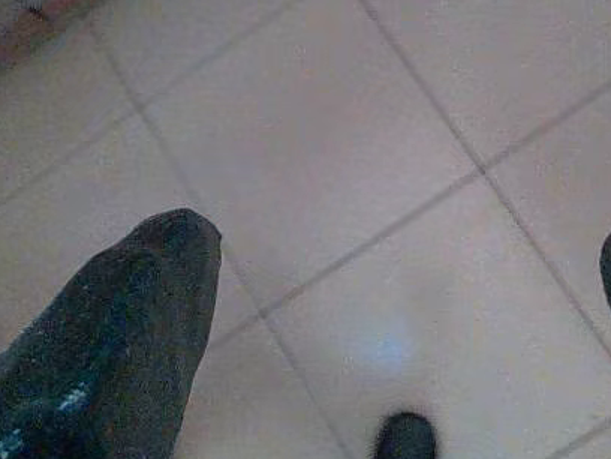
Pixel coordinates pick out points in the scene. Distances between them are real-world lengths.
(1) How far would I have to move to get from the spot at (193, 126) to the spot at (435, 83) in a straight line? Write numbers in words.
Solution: twenty-nine centimetres
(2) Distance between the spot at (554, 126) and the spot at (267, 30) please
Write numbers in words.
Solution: thirty-five centimetres
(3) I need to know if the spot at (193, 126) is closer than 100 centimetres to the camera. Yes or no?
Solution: yes
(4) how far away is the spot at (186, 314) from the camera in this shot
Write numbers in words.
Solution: nine centimetres
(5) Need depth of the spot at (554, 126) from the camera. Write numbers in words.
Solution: sixty-five centimetres
